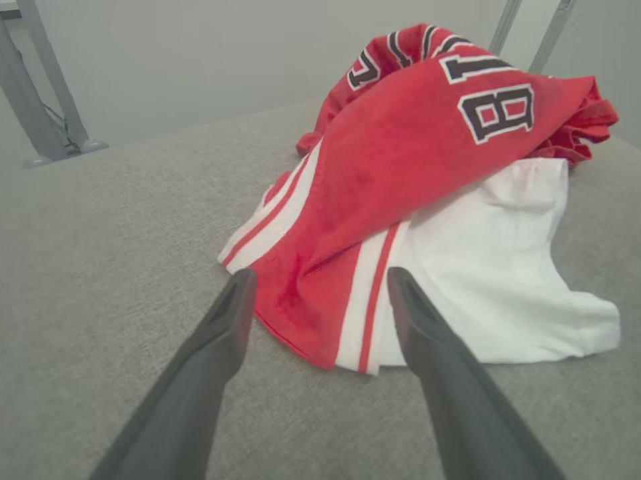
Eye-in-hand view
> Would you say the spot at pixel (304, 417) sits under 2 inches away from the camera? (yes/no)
no
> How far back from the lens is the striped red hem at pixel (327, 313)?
5.3 inches
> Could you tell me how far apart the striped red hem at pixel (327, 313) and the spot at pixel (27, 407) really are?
4.5 inches
